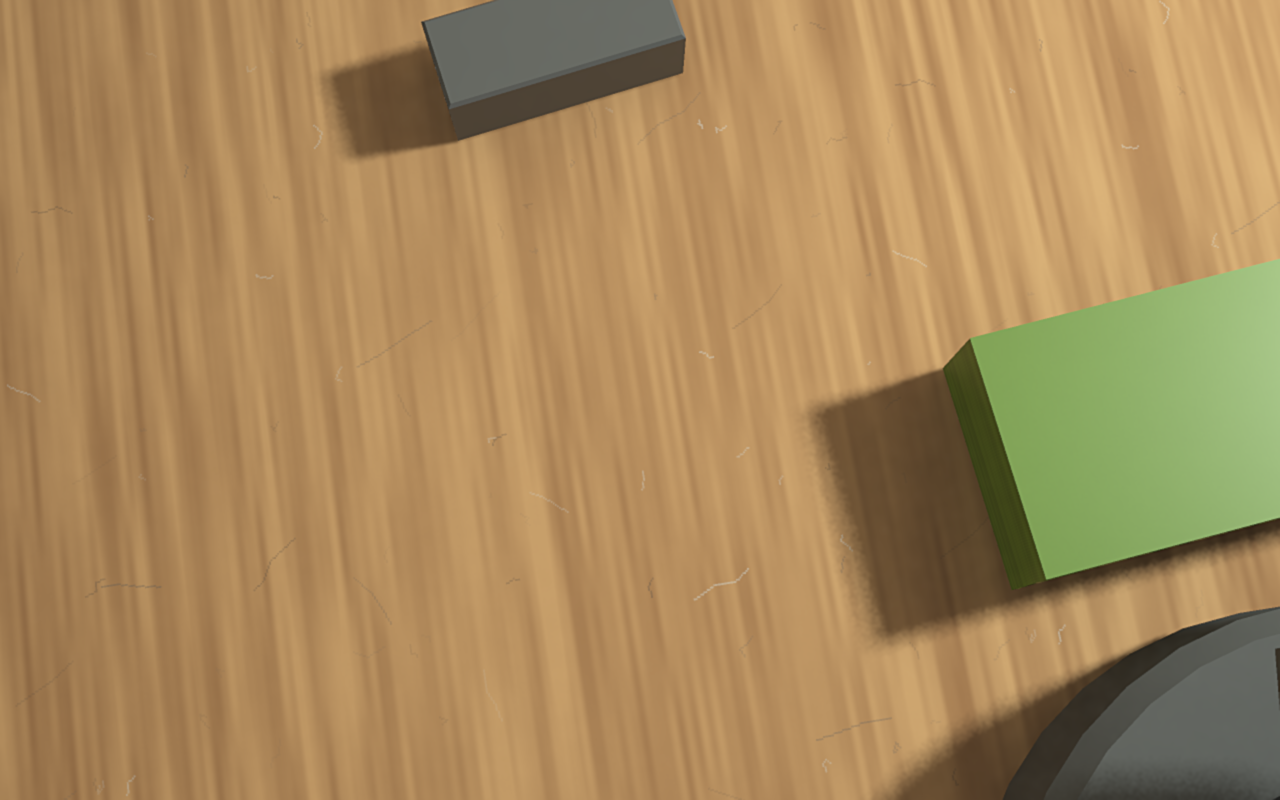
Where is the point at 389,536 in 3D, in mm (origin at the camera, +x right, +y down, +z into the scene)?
(-51, 28, 301)

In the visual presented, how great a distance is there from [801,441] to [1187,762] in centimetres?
9.5

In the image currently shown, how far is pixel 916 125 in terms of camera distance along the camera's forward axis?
32.0cm

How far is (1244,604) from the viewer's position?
0.30 m

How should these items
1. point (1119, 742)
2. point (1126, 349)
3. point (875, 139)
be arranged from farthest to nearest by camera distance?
point (875, 139)
point (1126, 349)
point (1119, 742)

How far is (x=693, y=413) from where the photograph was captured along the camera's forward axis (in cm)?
30.7

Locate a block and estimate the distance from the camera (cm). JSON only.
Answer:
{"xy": [548, 56], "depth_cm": 30.3}

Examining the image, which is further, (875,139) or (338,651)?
(875,139)

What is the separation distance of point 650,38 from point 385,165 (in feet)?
0.21

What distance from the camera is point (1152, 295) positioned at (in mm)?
286

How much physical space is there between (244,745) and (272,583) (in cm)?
3.2

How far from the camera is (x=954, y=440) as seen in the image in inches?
12.04

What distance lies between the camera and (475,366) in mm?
308

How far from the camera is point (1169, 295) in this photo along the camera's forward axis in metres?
0.29

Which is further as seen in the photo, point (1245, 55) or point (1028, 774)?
point (1245, 55)

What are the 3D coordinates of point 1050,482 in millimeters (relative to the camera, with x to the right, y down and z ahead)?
(77, 16, 278)

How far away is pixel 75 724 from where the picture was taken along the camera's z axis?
11.54 inches

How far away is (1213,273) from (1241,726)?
101 mm
